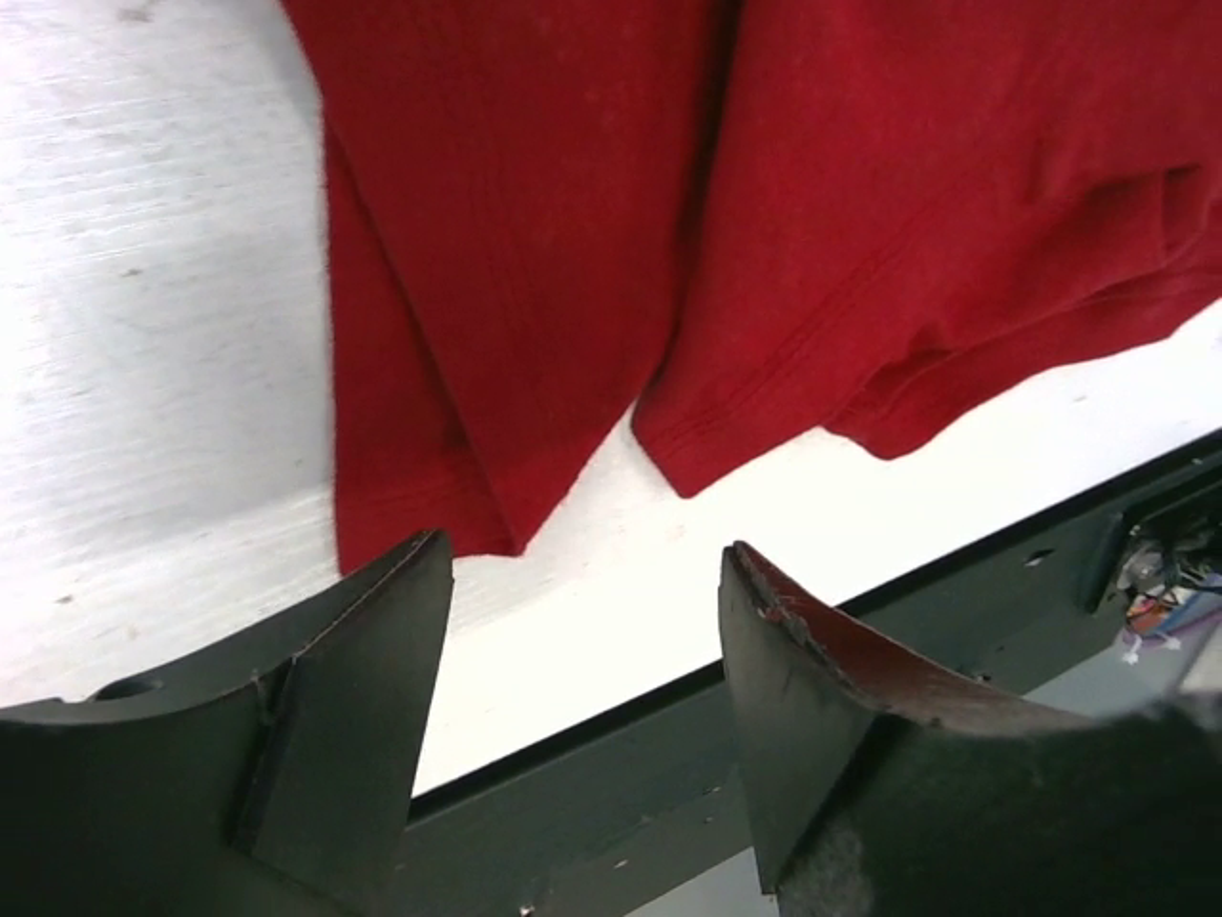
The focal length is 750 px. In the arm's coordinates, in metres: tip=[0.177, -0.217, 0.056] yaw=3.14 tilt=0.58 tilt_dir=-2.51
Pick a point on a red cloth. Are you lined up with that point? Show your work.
Red cloth: pixel (770, 220)
Where the gripper would land: (508, 458)
Gap right in the image ≈ 0.064 m
Gap up in the image ≈ 0.051 m
Image right, in the arm's axes = (cos(yaw), sin(yaw)) = (cos(3.14), sin(3.14)) = (-1.000, 0.002)
Image up, in the arm's axes = (-sin(yaw), cos(yaw)) = (-0.002, -1.000)
Move = gap right * image right + gap up * image up = 0.064 * (-1.000, 0.002) + 0.051 * (-0.002, -1.000) = (-0.064, -0.051) m
Target = tip + move = (0.177, -0.217) + (-0.064, -0.051) = (0.113, -0.268) m
Distance to move = sqrt((-0.064)^2 + (-0.051)^2) = 0.082 m
Lined up (within 0.02 m)? 0.082 >= 0.02, so no
